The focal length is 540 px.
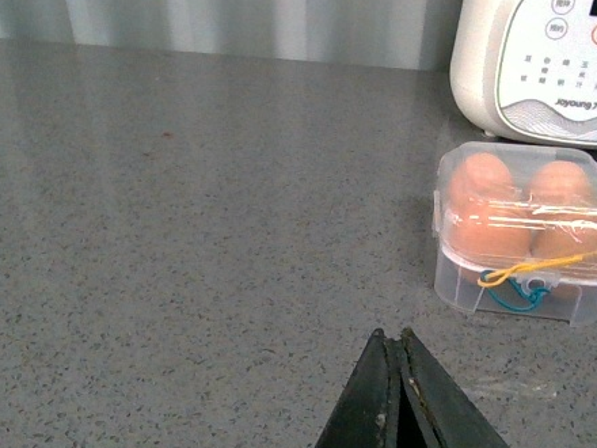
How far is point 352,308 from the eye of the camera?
0.987ft

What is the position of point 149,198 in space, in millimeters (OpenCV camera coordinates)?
(-109, -18, 409)

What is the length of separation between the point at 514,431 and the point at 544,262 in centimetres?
8.8

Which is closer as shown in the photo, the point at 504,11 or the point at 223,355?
the point at 223,355

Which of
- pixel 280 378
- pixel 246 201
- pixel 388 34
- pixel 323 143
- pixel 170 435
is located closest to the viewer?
pixel 170 435

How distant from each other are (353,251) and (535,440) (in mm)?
160

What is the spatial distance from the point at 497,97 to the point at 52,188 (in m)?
0.37

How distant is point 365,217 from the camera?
1.274ft

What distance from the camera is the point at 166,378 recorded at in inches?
10.07

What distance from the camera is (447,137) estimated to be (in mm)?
525

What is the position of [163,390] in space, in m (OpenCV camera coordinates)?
(-0.061, 0.076, 0.249)

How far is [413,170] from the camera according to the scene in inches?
18.07

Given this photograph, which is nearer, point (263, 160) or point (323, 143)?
point (263, 160)

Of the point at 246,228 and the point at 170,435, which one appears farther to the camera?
the point at 246,228

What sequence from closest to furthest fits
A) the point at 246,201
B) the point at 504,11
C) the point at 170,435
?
the point at 170,435
the point at 246,201
the point at 504,11

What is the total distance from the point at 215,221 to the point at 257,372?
14.6 cm

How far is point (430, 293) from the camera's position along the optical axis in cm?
31.3

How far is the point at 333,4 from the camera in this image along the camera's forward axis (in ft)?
2.30

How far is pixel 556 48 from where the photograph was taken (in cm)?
43.1

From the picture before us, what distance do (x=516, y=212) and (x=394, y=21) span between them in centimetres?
49.0

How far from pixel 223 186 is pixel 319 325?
0.17 meters

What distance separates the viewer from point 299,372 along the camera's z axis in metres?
0.26

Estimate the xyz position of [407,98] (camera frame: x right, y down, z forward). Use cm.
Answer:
(13.0, -14.9, 63.8)
